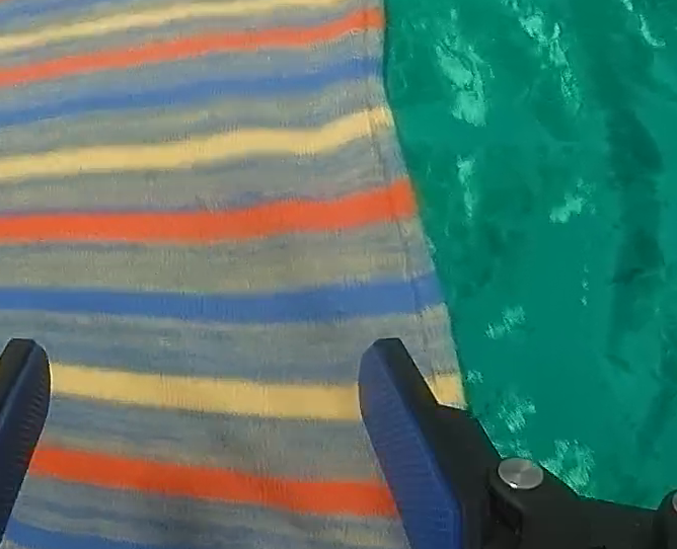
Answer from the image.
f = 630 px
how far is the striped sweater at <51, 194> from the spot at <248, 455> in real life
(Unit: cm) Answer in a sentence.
The vector from the spot at <248, 455> to the striped sweater at <51, 194> has a length of 11.3 centimeters.
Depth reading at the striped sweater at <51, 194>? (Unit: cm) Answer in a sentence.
From where the picture was taken, the striped sweater at <51, 194> is about 19.9 centimeters away.
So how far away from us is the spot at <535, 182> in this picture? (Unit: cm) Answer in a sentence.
The camera depth at the spot at <535, 182> is 19.5 centimeters.
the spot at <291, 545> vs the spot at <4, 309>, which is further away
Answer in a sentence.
Ranking the spot at <291, 545> and the spot at <4, 309> by depth, the farther comes out as the spot at <4, 309>.
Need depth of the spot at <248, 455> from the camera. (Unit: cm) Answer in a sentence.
Measured from the camera, the spot at <248, 455> is 16.5 centimeters away.
